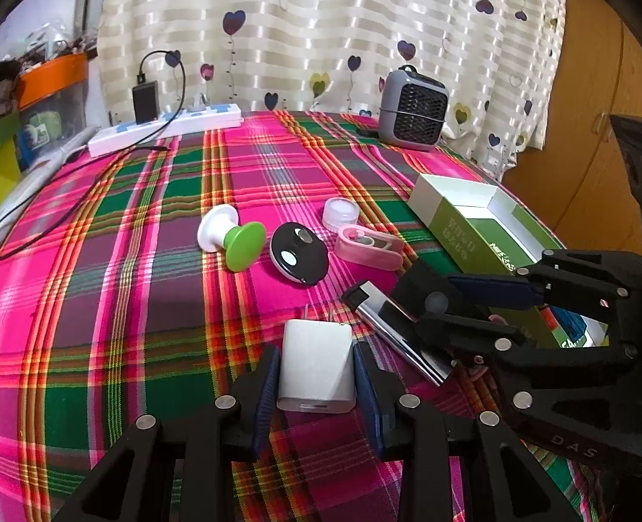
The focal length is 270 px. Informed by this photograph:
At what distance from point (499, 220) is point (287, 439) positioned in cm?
33.1

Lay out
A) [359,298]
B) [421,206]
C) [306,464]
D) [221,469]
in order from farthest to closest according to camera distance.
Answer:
[421,206]
[359,298]
[306,464]
[221,469]

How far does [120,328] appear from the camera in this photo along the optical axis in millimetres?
120

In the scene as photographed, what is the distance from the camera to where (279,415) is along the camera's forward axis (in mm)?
107

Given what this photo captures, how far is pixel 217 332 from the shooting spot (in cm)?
13.2

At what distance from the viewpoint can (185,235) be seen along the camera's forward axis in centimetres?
18.1

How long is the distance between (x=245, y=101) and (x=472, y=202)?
0.518 m

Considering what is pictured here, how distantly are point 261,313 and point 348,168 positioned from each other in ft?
0.707

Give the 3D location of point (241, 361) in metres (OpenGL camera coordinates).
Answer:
(-0.039, -0.049, -0.123)

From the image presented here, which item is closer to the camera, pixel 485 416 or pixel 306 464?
pixel 485 416

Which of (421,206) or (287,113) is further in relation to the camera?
(287,113)

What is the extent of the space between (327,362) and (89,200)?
28.5cm

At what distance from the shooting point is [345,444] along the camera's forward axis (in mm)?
101

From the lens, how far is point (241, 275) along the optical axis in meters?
0.163

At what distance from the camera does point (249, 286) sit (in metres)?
0.158

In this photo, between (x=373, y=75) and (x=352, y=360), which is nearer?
(x=352, y=360)

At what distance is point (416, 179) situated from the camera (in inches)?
12.52

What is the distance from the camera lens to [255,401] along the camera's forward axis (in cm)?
7.5

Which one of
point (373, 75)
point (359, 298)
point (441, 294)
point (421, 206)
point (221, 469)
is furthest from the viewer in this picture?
point (373, 75)

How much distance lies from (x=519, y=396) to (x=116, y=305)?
20.6cm

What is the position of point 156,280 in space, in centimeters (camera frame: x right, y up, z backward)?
(-10.5, -1.0, -14.9)

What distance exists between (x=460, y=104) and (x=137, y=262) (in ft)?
3.131

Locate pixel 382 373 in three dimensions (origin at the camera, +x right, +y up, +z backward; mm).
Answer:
(23, -41, -91)
